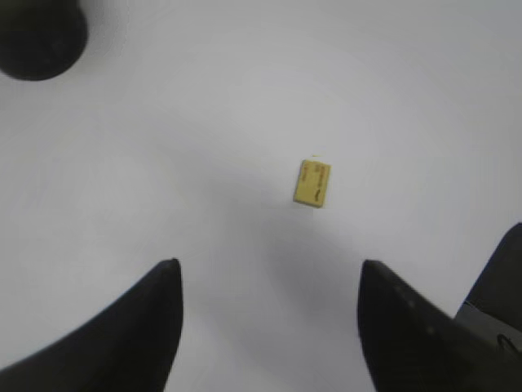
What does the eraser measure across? About 2.2 cm.
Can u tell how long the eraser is About 3.4 cm.
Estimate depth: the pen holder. About 27.0 cm.
